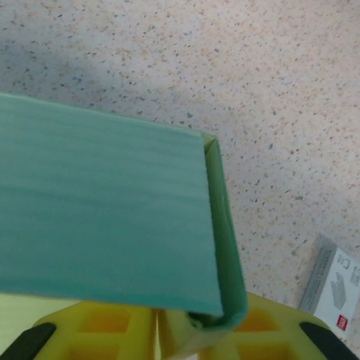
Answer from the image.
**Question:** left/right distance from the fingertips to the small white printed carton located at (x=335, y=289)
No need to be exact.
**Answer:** That's 11 centimeters right.

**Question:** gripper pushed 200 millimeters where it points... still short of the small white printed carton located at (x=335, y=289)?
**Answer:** no

